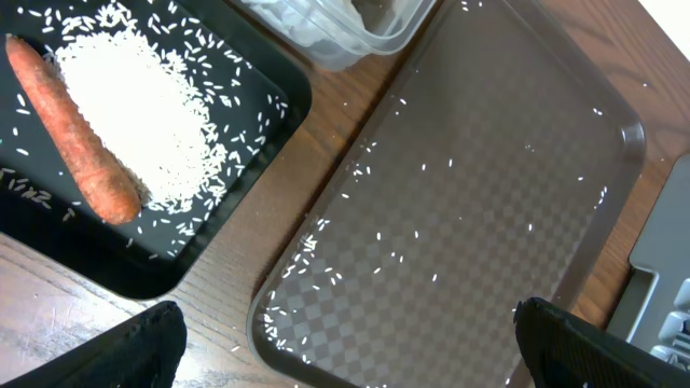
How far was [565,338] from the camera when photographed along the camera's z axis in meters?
0.07

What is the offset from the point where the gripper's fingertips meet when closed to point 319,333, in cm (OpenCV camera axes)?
(-2.3, 8.4, 20.2)

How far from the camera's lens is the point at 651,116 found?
1.373 ft

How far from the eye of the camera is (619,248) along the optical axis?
1.361 feet

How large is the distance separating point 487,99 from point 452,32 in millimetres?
71

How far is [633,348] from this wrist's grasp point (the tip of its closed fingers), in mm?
63

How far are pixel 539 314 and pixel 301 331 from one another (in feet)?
0.79

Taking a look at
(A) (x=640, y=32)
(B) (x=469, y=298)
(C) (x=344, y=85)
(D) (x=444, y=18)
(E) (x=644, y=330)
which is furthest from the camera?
(A) (x=640, y=32)

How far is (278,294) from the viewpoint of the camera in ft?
0.93

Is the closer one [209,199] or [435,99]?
[209,199]

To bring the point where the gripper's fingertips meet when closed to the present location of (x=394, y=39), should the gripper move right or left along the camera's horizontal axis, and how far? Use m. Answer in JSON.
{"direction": "right", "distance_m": 0.027}

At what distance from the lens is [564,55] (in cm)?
36.2

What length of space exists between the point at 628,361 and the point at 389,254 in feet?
0.83

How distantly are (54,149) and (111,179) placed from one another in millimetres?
49

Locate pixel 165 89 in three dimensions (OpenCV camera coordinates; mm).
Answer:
(-130, -75, 248)

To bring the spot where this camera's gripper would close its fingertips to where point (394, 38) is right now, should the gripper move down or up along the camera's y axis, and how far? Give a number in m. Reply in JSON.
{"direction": "up", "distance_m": 0.123}

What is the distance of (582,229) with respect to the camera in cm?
38.9

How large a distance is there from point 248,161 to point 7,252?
0.544 ft

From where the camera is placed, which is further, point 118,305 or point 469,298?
point 469,298

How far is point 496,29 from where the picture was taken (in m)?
0.34

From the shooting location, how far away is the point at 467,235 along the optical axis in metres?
0.34

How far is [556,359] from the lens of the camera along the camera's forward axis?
7.9cm

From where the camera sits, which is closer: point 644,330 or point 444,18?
point 444,18

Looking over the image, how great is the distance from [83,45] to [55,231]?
125mm

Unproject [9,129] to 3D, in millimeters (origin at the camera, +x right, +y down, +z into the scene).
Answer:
(-217, -42, 222)

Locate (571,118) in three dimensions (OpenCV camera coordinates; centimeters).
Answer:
(24.1, -8.3, 37.4)

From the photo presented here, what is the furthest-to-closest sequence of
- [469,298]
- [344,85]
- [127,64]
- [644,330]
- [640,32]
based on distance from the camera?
[640,32], [644,330], [469,298], [344,85], [127,64]
